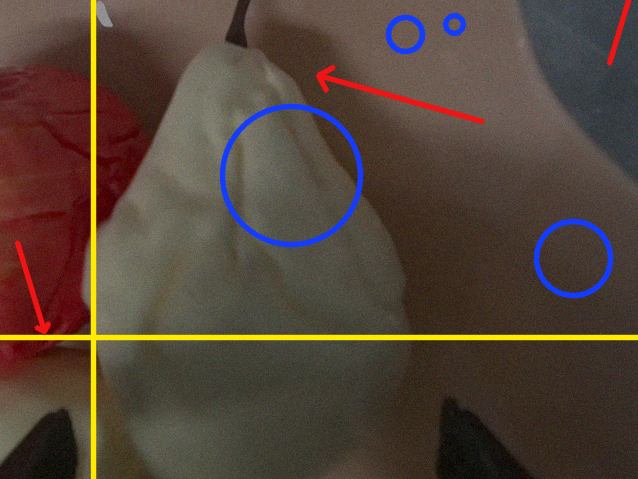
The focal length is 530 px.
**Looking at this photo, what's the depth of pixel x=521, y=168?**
I'd say 10.4 centimeters.

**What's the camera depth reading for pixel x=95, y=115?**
Approximately 11.4 centimeters.

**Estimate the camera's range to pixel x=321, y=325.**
The depth is 9.8 centimeters.

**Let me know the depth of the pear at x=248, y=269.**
Maybe 9.4 centimeters.

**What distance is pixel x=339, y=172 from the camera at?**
Pixel x=339, y=172 sits about 10.5 centimeters away.

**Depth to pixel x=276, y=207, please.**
9.6 centimeters, roughly.

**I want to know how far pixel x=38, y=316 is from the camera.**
Maybe 10.6 centimeters.

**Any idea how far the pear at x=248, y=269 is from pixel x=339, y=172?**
Around 2.6 centimeters, point to point.

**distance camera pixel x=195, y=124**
Estimated at 9.6 centimeters.

